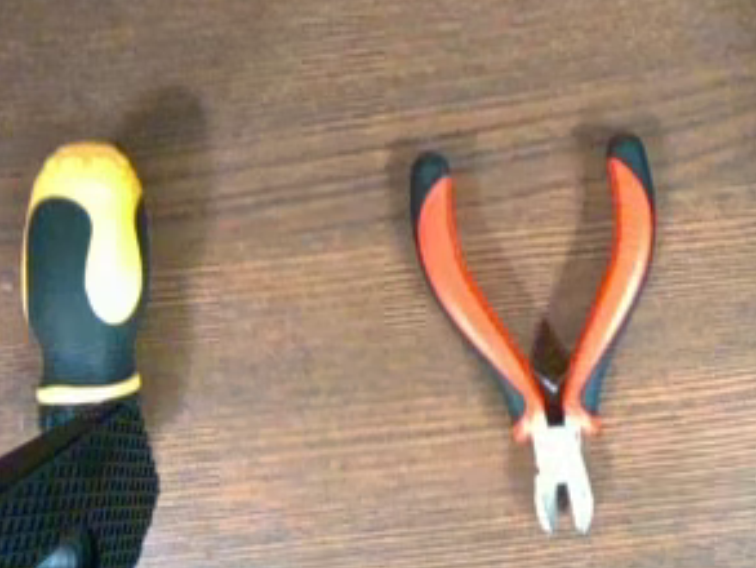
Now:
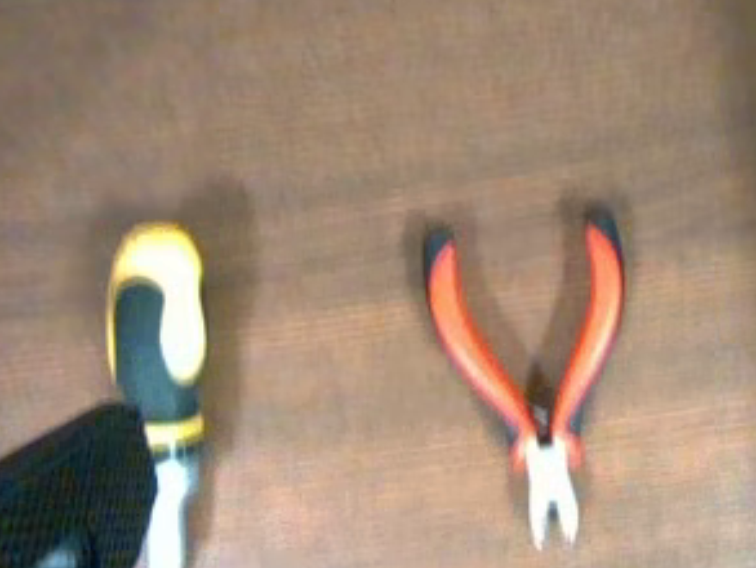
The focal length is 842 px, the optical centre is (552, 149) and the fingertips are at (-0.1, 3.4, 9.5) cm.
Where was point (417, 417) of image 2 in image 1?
[400, 380]
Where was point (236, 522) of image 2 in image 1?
[179, 501]
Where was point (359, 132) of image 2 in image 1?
[338, 37]
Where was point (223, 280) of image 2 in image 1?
[169, 210]
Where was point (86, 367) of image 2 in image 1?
[1, 313]
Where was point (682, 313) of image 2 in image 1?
[722, 266]
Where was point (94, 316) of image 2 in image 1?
[11, 250]
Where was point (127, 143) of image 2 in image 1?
[59, 45]
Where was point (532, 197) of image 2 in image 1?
[544, 120]
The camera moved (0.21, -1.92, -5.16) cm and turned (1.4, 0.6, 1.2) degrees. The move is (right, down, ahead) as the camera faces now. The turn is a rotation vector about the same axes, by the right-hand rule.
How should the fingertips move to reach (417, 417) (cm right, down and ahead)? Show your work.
In image 1: (400, 380)
Lens distortion: small
With the camera's turn undone = (400, 380) rotated by (-1.4, -0.6, -1.2) degrees = (395, 406)
Shift in x = 395 - 417 = -22 px
Pixels from centre = 395 - 552 = -157 px
Depth = (focal length * move right - pixels from centre * move ahead) / shift = (842 * 0.21 - (-157) * (-5.16)) / (-22) = (176.82 - 810.12) / (-22) = -633.3 / (-22) = 28.8 cm
Right of the camera = (x - centre x) * depth / focal length = (417 - 552) * 28.8 / 842 = -4.6 cm
Down from the camera = (y - centre y) * depth / focal length = (417 - 149) * 28.8 / 842 = 9.2 cm
Offset = (right, down, depth) - fingertips = (-4.6, 9.2, 28.8) - (-0.1, 3.4, 9.5) = (-4.5, 5.8, 19.3) cm
Would closing now pinch that exact spot? no
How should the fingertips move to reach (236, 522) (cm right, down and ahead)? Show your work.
In image 1: (179, 501)
Lens distortion: small
With the camera's turn undone = (179, 501) rotated by (-1.4, -0.6, -1.2) degrees = (172, 535)
Shift in x = 172 - 236 = -64 px
Pixels from centre = 172 - 552 = -380 px
Depth = (focal length * move right - pixels from centre * move ahead) / shift = (842 * 0.21 - (-380) * (-5.16)) / (-64) = (176.82 - 1960.8) / (-64) = -1783.98 / (-64) = 27.9 cm
Right of the camera: about -10.5 cm
Down from the camera: about 12.5 cm
Offset = (right, down, depth) - fingertips = (-10.5, 12.5, 27.9) - (-0.1, 3.4, 9.5) = (-10.4, 9.1, 18.4) cm
Would closing now pinch that exact spot? no
